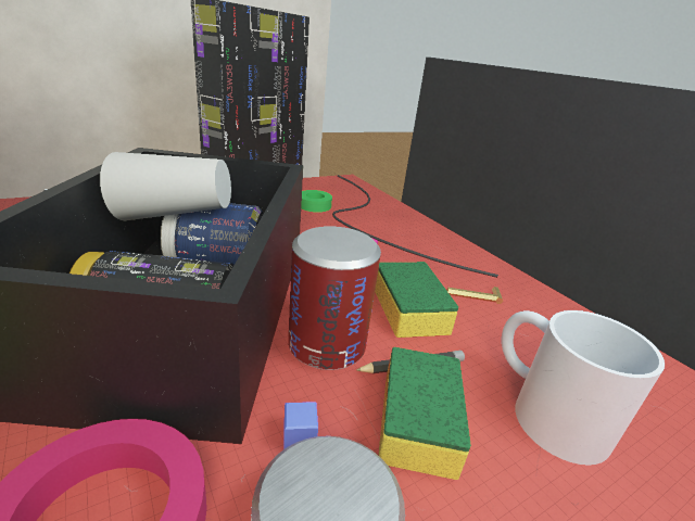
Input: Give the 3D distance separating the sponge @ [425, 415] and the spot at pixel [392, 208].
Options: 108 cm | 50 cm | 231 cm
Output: 50 cm
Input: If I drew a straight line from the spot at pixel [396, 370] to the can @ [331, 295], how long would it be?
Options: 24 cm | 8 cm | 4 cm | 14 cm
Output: 8 cm
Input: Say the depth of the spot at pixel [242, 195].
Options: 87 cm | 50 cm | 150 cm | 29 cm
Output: 50 cm
